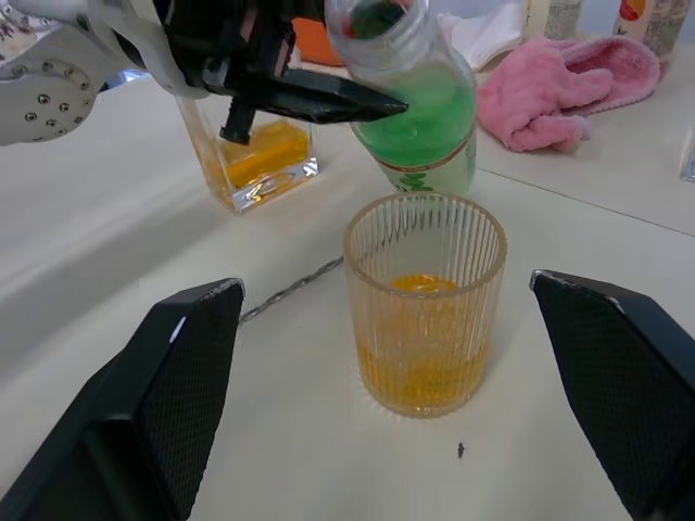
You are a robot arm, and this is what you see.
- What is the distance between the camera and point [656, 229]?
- 305 millimeters.
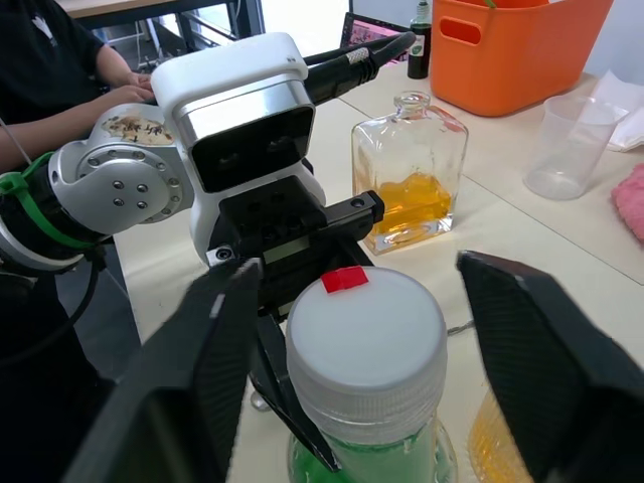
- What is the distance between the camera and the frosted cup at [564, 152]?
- 405 millimeters.
